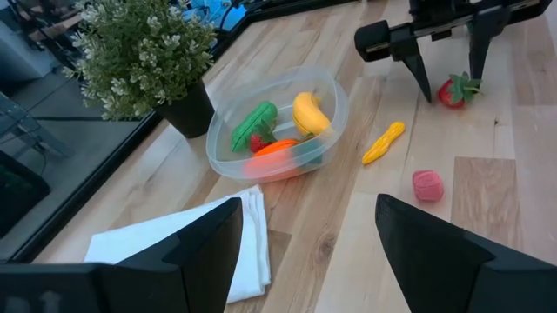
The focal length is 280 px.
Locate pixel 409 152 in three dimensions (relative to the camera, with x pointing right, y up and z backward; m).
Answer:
(0.137, 0.008, -0.300)

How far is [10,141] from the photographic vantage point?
238.3 cm

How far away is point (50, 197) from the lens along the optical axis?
204.3 centimetres

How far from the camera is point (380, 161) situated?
0.306 meters

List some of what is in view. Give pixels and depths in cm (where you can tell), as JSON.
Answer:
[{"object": "clear round tupperware", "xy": [278, 130]}, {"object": "red strawberry", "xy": [452, 92], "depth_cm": 31.2}]

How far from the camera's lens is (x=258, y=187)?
328 mm

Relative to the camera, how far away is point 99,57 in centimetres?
33.1

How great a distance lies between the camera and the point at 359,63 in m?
0.448

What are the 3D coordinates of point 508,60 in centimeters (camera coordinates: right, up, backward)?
(27.6, 12.1, -33.8)

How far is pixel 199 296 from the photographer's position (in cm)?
6.7

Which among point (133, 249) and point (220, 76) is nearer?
point (133, 249)

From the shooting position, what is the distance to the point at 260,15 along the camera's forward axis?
0.747 metres

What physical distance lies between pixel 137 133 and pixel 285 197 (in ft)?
1.147

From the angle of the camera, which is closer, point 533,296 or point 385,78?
point 533,296

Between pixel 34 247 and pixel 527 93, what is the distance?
660mm

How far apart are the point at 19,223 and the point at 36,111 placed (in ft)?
6.724

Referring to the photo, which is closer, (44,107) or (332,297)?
(332,297)

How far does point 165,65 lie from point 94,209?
0.847 ft
